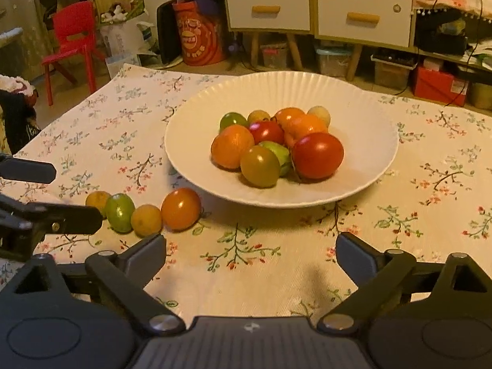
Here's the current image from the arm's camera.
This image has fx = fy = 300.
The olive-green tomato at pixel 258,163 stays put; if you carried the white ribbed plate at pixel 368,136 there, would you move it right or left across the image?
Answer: left
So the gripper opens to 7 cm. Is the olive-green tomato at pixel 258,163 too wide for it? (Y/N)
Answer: N
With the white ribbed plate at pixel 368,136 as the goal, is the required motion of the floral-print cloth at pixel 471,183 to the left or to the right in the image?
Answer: left
